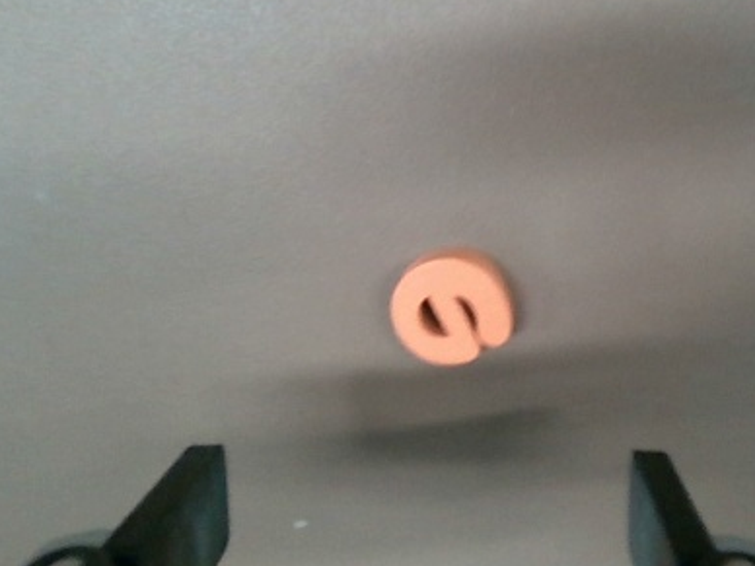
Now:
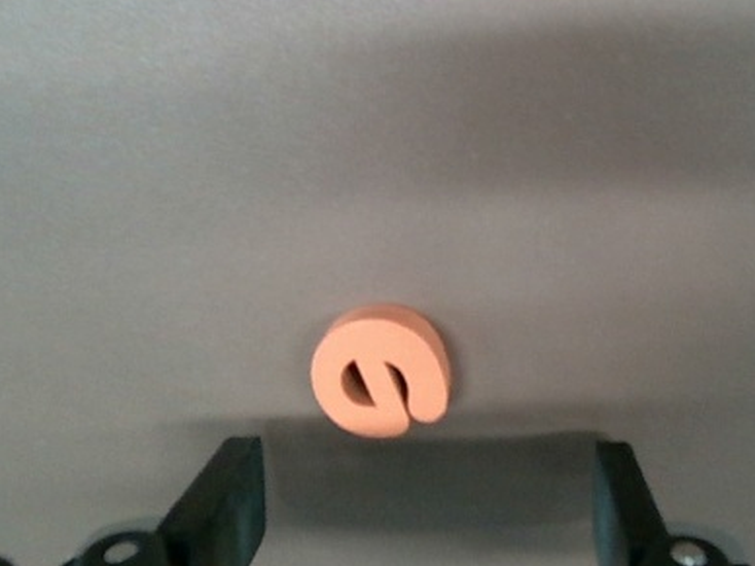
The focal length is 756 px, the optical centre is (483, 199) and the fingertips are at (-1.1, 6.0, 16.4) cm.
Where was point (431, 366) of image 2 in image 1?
[496, 298]
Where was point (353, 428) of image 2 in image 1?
[429, 357]
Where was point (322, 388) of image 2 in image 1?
[400, 323]
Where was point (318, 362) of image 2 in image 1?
[396, 301]
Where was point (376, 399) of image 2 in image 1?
[449, 329]
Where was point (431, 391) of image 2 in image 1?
[497, 320]
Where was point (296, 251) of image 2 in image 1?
[370, 209]
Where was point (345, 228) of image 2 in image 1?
[411, 185]
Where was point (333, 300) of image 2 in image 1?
[405, 249]
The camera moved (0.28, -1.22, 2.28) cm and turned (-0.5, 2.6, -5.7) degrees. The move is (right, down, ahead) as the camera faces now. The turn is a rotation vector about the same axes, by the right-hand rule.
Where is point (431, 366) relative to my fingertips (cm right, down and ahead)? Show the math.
In image 1: (496, 298)
Lens distortion: small
Without the rotation = (496, 298) rotated by (0.5, -2.6, 5.7) degrees = (452, 290)
Parallax in y = 290 − 366 = -76 px
Pixels from centre = 290 − 199 = 91 px
Depth = (focal length × move down − pixels from centre × move ahead) / parallax = (756 × (-1.22) − 91 × 2.28) / (-76) = (-922.32 − 207.48) / (-76) = -1129.8 / (-76) = 14.9 cm
Right of the camera = (x − centre x) × depth / focal length = (431 − 483) × 14.9 / 756 = -1.0 cm
Down from the camera = (y − centre y) × depth / focal length = (366 − 199) × 14.9 / 756 = 3.3 cm
From the fingertips = (right, down, depth) − fingertips = (-1.0, 3.3, 14.9) − (-1.1, 6.0, 16.4) = (0.1, -2.7, -1.5) cm
Would the fingertips close on that exact spot? no
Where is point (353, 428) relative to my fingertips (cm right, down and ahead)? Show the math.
In image 1: (429, 357)
Lens distortion: small
Without the rotation = (429, 357) rotated by (0.5, -2.6, 5.7) degrees = (379, 343)
Parallax in y = 343 − 428 = -85 px
Pixels from centre = 343 − 199 = 144 px
Depth = (focal length × move down − pixels from centre × move ahead) / parallax = (756 × (-1.22) − 144 × 2.28) / (-85) = (-922.32 − 328.32) / (-85) = -1250.64 / (-85) = 14.7 cm
Right of the camera = (x − centre x) × depth / focal length = (353 − 483) × 14.7 / 756 = -2.5 cm
Down from the camera = (y − centre y) × depth / focal length = (428 − 199) × 14.7 / 756 = 4.5 cm
From the fingertips = (right, down, depth) − fingertips = (-2.5, 4.5, 14.7) − (-1.1, 6.0, 16.4) = (-1.4, -1.5, -1.7) cm
Would the fingertips close on that exact spot? maybe
